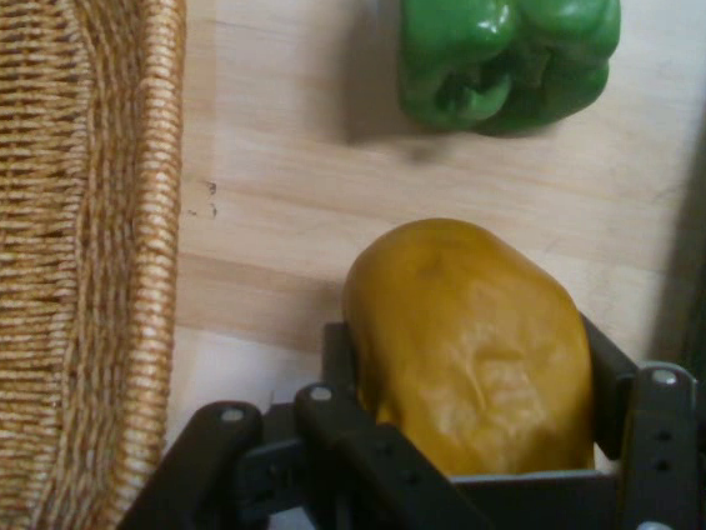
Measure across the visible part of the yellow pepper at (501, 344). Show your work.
Real size ≈ 4.8 cm
Edges: (356, 351), (587, 341)
Apparent size = sqrt((587 - 356)^2 + (351 - 341)^2) = 231 px
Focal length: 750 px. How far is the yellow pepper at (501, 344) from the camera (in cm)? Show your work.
Depth = focal length * real size / apparent size = 750 * 4.8 / 231 = 15.6 cm
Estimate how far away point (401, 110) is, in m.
0.264
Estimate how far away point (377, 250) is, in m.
0.180
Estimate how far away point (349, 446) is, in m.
0.112
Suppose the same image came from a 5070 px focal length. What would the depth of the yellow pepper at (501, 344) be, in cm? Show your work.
Depth = focal length * real size / apparent size = 5070 * 4.8 / 231 = 105.4 cm
